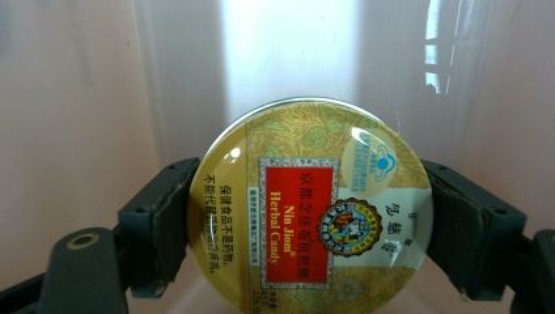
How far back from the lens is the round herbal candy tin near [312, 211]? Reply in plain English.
Approximately 6.9 cm.
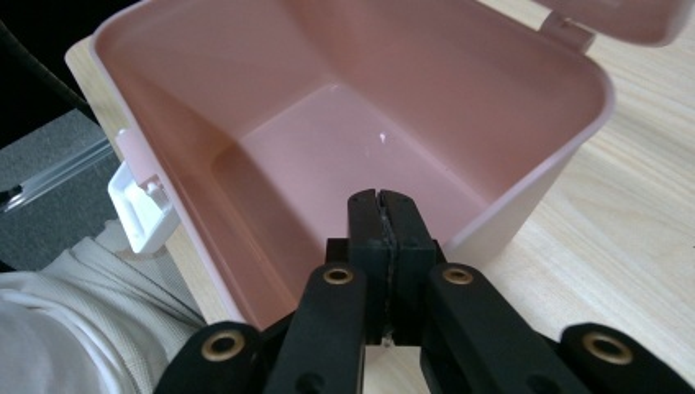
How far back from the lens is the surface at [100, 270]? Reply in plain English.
Approximately 36.0 cm.
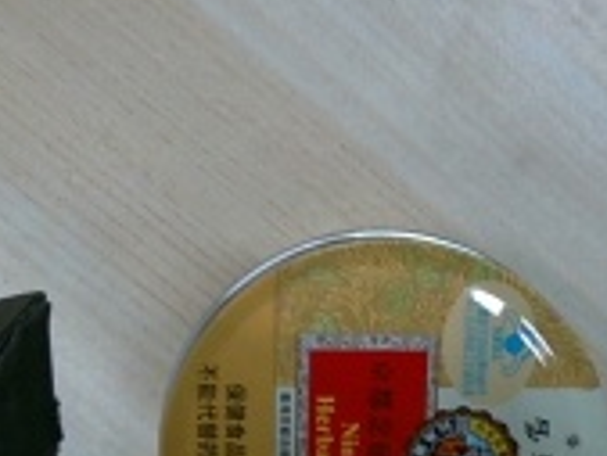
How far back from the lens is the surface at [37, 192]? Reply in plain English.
Approximately 13.8 cm.
